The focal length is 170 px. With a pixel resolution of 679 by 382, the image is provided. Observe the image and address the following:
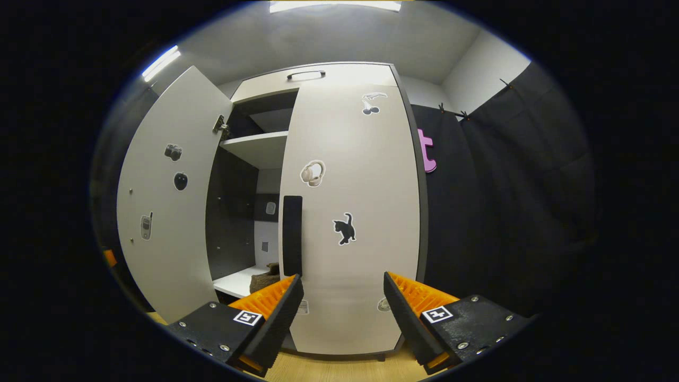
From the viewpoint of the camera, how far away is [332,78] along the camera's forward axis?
0.364 m

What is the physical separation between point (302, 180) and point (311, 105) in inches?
8.25

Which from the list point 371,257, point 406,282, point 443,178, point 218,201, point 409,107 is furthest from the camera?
point 443,178

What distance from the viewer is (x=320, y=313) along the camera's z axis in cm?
24.9

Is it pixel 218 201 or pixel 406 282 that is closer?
pixel 406 282

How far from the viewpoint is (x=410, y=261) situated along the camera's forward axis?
0.844 ft

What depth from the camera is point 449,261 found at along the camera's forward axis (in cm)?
65.8

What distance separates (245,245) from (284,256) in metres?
0.400

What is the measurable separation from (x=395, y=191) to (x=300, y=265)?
0.212 metres

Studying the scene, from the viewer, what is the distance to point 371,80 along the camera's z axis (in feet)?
1.161

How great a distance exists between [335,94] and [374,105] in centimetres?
10.1

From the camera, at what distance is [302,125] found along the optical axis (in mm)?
325

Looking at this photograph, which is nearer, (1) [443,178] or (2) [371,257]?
(2) [371,257]

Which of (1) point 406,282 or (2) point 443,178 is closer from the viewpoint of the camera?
(1) point 406,282

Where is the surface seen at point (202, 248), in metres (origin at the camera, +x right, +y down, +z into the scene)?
(-0.350, 0.153, 0.302)

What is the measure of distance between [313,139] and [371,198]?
0.563 feet

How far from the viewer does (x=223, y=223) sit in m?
0.411

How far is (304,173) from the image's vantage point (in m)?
0.300

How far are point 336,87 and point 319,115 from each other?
0.122 m

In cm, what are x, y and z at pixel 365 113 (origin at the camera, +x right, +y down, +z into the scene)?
(5.5, -19.7, 32.1)

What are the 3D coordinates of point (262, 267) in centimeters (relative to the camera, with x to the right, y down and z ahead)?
(-30.8, 32.6, 56.7)

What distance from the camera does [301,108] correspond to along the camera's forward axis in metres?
0.338

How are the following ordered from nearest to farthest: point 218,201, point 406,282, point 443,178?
point 406,282 → point 218,201 → point 443,178
